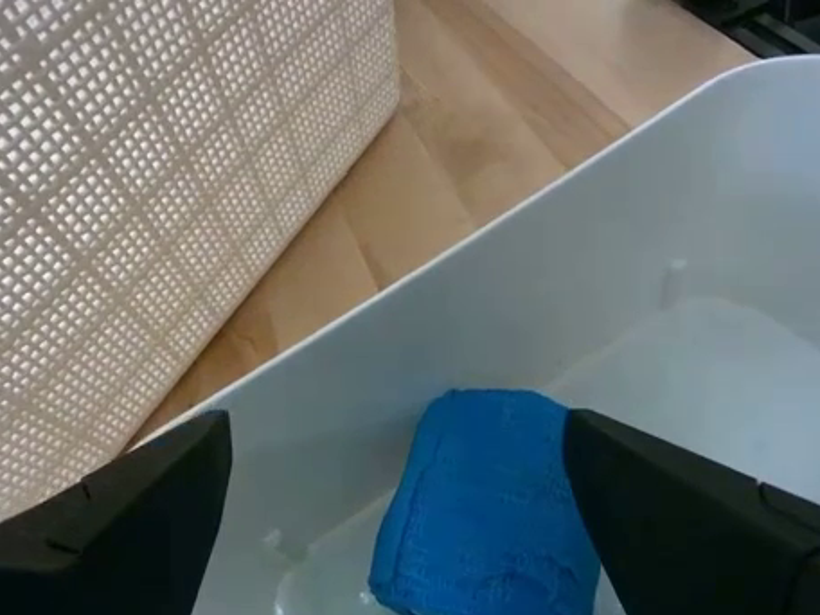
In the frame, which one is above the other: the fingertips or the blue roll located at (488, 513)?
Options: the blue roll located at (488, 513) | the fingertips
the fingertips
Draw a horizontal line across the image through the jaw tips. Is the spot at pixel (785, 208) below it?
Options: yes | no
no
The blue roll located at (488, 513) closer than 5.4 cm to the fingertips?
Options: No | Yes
Yes
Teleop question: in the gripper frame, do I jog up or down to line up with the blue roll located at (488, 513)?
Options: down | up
down
